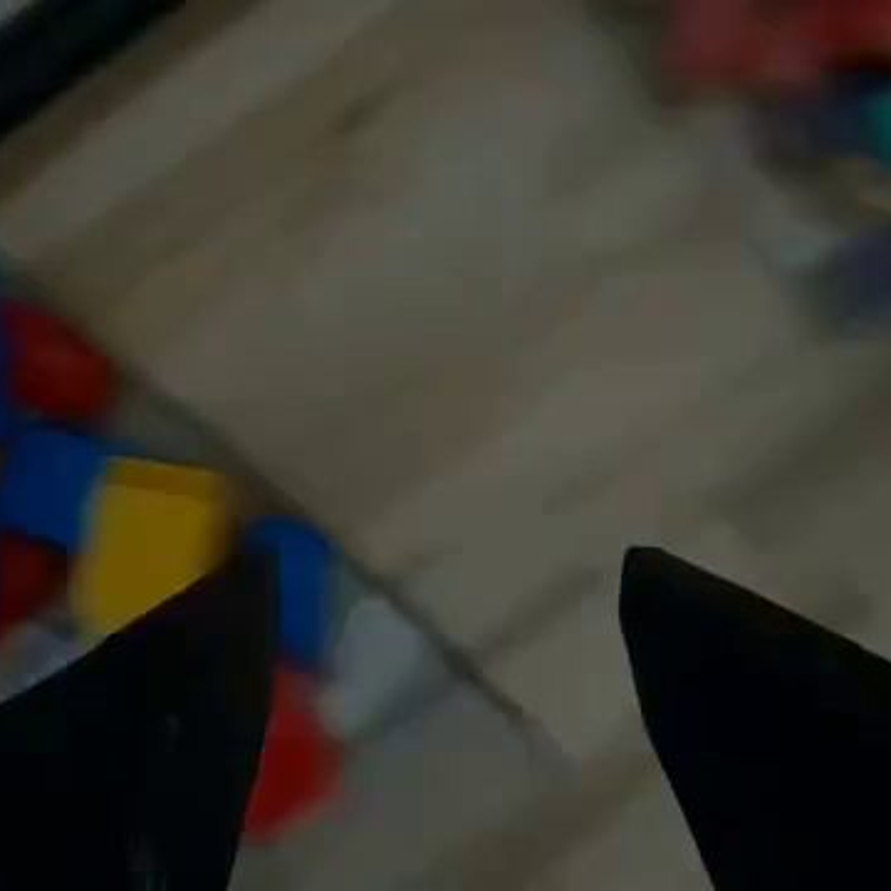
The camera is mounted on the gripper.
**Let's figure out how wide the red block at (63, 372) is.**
3.3 cm

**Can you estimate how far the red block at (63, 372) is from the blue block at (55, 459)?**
2.7 cm

